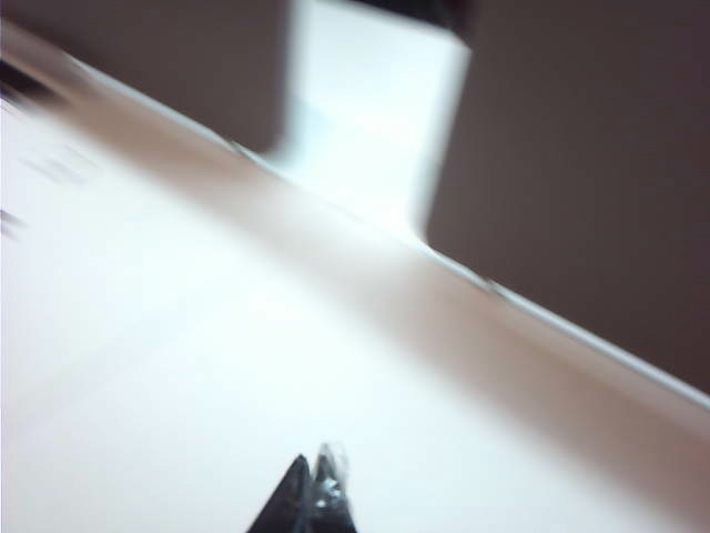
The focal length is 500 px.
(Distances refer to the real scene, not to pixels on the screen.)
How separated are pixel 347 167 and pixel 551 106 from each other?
35.2cm

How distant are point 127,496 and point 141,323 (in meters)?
0.159

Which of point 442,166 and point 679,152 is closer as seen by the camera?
point 679,152

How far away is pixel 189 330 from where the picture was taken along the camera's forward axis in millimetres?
456

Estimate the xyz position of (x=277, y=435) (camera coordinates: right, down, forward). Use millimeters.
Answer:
(-64, 131, 388)

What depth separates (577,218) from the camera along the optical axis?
41.3 cm

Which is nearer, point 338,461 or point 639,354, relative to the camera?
point 338,461

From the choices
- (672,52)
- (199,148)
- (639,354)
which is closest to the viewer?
(672,52)

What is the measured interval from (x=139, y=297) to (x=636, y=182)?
0.436 metres

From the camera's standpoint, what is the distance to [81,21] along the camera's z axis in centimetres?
72.0

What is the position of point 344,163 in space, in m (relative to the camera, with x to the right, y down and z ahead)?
(-0.023, -0.140, 0.699)

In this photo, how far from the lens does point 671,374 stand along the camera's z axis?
17.15 inches

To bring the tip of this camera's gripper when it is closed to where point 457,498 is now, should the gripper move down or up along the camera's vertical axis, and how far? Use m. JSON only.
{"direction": "down", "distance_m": 0.132}

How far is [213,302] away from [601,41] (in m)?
0.384

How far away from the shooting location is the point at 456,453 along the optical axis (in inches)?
15.46

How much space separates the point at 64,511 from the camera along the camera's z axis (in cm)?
33.2

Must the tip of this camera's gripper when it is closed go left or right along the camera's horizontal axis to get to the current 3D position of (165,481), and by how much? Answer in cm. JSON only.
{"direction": "left", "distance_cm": 12.8}

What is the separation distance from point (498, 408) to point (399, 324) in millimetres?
117

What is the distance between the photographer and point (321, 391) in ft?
1.383

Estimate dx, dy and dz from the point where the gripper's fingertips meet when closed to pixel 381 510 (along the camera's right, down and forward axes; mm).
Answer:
(23, 135, 260)

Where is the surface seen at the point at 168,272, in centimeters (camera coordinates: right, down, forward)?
(-19.5, 0.8, 50.9)

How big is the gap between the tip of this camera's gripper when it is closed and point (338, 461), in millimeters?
303

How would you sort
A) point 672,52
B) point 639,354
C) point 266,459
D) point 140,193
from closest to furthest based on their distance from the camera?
1. point 672,52
2. point 266,459
3. point 639,354
4. point 140,193

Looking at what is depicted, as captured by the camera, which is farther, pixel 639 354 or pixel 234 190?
pixel 234 190

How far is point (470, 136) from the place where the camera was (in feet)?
1.429

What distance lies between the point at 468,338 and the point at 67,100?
683mm

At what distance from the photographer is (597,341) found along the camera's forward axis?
0.495 m
